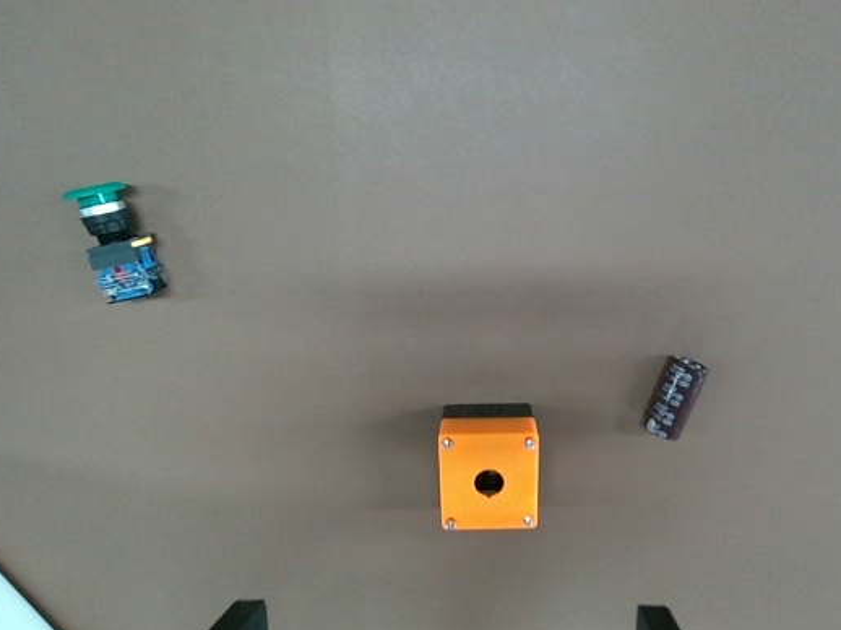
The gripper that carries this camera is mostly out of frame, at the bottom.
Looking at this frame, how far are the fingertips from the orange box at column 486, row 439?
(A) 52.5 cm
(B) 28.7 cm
(B)
